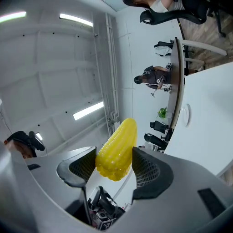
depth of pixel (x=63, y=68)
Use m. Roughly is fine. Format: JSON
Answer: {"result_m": 1.9}
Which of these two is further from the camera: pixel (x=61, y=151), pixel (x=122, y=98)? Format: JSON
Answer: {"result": "pixel (x=122, y=98)"}
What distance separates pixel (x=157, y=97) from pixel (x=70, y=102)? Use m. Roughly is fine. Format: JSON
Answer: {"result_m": 3.6}
